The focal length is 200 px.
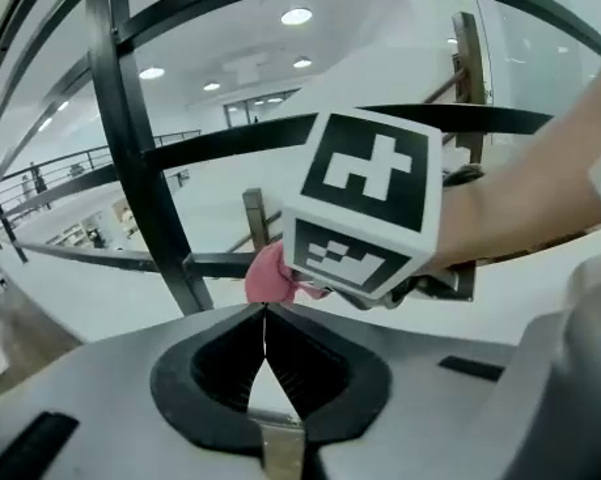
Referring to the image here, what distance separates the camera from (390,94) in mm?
1332

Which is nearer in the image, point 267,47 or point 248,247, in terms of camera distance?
point 248,247

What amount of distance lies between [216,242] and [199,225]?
0.939ft

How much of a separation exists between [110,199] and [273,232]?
442.3 centimetres

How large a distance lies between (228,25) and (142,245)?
5466mm

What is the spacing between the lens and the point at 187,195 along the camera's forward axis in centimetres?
192.6

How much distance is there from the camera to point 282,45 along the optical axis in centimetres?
420.5

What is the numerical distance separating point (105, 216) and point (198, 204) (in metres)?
3.70

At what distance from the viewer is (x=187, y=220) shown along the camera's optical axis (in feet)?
6.86

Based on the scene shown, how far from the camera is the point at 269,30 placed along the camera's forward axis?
3.46 m

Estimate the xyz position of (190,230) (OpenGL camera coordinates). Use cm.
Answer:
(-131.8, 8.2, -216.5)

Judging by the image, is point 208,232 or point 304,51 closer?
point 208,232

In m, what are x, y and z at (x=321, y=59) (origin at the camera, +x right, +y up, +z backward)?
(0.960, 5.988, -5.104)

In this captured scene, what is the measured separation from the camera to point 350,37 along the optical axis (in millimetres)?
3397

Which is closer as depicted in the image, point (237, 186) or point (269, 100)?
point (237, 186)

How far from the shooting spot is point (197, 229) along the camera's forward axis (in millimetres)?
2146

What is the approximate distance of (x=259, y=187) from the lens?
1.83 m
